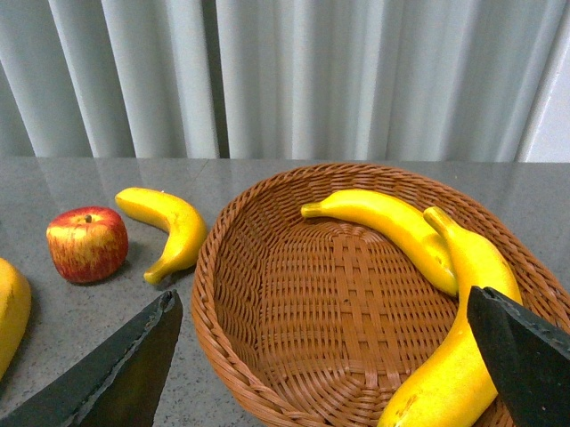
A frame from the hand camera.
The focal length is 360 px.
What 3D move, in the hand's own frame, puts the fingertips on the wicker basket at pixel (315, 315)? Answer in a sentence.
Move the gripper 1.6 cm to the right, 14.5 cm down and 13.6 cm forward.

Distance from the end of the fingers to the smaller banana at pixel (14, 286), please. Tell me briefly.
30.0 cm, roughly.

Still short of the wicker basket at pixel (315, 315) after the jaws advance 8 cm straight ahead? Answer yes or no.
Yes.

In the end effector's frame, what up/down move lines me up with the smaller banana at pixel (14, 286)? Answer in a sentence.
You'd move 12.4 cm down.

